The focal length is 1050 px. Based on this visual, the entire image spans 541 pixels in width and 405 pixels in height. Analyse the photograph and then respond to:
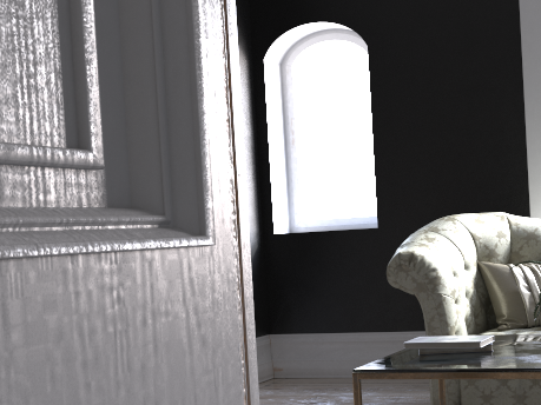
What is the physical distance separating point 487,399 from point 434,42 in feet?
9.40

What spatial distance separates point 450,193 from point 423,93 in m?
0.73

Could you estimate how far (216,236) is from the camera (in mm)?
969

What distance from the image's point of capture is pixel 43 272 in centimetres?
74

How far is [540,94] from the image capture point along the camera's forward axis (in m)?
6.88

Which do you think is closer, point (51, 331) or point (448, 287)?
point (51, 331)

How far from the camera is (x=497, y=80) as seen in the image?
281 inches

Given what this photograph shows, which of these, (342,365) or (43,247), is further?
(342,365)

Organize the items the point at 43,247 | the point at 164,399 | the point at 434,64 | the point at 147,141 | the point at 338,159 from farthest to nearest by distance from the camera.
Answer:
the point at 338,159, the point at 434,64, the point at 147,141, the point at 164,399, the point at 43,247

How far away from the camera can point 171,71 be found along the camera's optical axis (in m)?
0.95

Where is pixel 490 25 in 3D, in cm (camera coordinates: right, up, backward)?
(151, 122, -717)

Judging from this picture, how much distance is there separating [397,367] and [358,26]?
4.35m

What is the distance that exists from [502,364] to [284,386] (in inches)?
153

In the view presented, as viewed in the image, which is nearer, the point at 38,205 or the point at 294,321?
the point at 38,205

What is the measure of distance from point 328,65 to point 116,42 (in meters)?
7.21

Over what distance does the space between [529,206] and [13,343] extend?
6.63 m

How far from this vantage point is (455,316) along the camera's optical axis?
565 centimetres

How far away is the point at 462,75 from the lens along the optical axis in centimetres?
725

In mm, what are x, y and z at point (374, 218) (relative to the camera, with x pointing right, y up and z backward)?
(781, -120, -7835)

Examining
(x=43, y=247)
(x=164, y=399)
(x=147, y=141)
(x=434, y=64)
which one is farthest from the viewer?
(x=434, y=64)

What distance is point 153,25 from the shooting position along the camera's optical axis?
930 mm

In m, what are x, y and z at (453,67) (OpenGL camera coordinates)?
(1.27, 0.94, -7.28)

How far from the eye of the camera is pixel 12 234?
2.40 ft
